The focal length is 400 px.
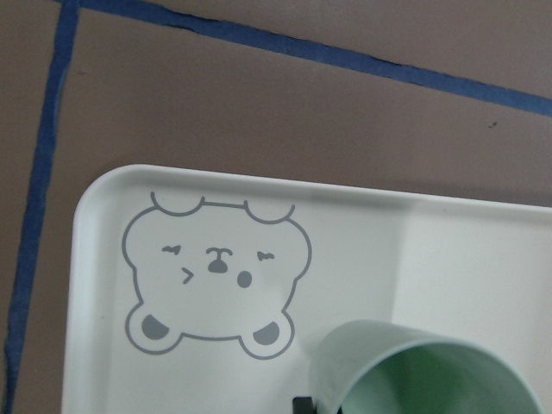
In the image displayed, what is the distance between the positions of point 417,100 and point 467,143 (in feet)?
0.13

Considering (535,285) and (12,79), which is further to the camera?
(535,285)

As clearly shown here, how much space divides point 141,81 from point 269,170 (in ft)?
0.27

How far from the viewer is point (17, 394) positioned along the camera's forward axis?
216mm

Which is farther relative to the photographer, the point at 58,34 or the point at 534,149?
the point at 534,149

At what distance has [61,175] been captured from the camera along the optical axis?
0.688 feet

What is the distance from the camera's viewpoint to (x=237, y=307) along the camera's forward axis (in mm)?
224

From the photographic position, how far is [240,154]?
0.718 feet

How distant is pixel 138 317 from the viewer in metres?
0.22

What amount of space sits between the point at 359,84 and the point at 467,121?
68mm

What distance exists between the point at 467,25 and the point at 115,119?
8.00 inches

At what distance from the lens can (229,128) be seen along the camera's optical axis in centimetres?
21.7

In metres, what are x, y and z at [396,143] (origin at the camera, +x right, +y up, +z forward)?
(0.068, 0.036, 0.228)

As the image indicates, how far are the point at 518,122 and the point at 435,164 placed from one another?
0.189ft

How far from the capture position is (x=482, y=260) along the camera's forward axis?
9.38 inches

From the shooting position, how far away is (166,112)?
0.698 ft

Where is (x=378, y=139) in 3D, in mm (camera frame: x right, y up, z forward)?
(57, 38, 227)

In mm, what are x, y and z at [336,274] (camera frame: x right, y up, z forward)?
(34, -40, 229)

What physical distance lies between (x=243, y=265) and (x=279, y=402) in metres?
0.08

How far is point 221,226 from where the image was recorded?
21.9cm

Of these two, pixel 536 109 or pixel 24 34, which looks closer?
pixel 24 34
